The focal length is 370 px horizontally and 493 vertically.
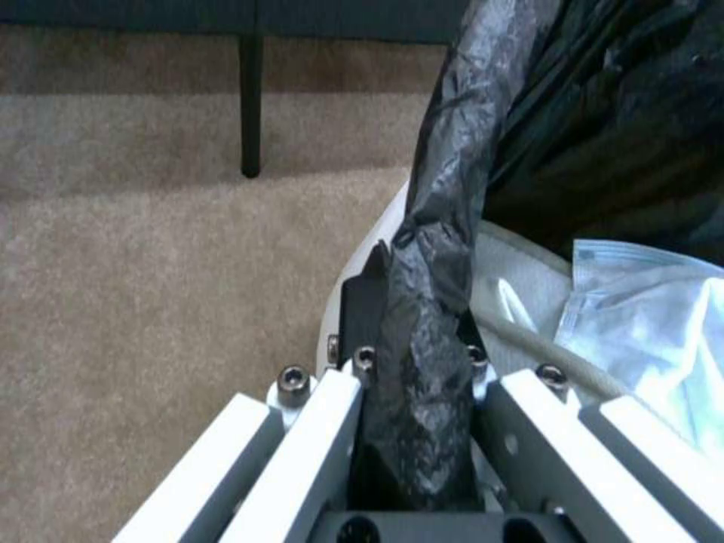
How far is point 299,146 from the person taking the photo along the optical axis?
55.6cm

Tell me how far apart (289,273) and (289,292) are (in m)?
0.021

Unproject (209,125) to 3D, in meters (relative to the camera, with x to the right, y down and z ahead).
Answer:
(-0.215, -0.153, 0.526)

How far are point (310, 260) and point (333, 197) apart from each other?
0.292 feet

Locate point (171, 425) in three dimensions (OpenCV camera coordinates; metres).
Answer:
(-0.194, 0.122, 0.379)

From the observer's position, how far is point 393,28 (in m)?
0.402

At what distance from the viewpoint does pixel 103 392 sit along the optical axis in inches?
14.67

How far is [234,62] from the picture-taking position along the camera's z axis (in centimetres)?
58.1

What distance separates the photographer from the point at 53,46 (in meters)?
0.503

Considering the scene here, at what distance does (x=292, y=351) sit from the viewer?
441 millimetres

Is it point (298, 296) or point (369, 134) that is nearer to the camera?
point (298, 296)

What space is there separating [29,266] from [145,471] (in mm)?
214

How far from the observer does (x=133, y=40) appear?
548 millimetres

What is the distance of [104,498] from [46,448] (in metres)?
0.065

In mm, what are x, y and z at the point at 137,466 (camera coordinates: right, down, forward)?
(-217, 145, 358)

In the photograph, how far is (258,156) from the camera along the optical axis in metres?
0.495

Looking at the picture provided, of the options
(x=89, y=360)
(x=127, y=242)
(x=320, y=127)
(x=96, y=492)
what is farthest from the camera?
(x=320, y=127)

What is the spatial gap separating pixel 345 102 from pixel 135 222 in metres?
0.342

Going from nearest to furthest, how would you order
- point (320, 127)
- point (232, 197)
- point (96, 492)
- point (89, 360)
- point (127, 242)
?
point (96, 492), point (89, 360), point (127, 242), point (232, 197), point (320, 127)

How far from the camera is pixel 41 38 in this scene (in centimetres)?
50.6

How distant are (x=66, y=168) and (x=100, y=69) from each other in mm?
133

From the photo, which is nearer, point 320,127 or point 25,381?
point 25,381
